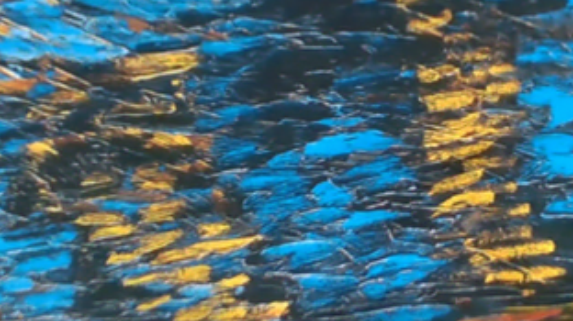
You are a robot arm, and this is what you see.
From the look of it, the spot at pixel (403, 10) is 364 mm from the camera.
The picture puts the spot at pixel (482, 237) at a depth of 361 mm.
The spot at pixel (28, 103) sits 373 mm from the camera.
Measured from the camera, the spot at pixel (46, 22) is 372 mm away.
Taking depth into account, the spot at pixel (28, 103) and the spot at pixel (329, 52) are 133 mm apart.
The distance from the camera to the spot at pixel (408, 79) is 364 mm.
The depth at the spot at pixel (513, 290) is 359 mm.
